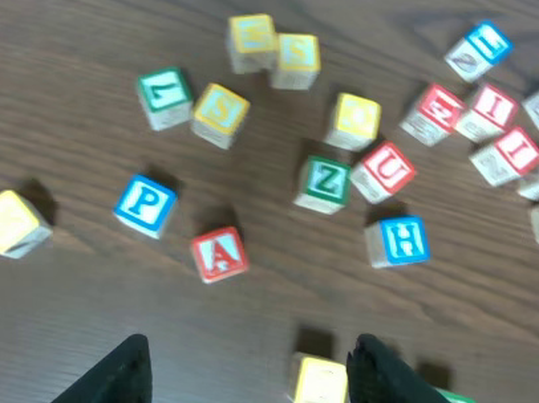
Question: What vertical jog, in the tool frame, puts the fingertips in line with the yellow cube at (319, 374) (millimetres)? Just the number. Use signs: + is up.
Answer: -141

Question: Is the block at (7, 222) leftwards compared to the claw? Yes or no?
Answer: yes

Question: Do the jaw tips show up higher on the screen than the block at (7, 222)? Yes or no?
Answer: no

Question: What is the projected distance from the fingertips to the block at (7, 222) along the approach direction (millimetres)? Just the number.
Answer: 164

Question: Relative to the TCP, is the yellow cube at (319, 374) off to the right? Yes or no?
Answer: yes

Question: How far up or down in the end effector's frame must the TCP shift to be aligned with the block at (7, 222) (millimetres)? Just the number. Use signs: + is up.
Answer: -53

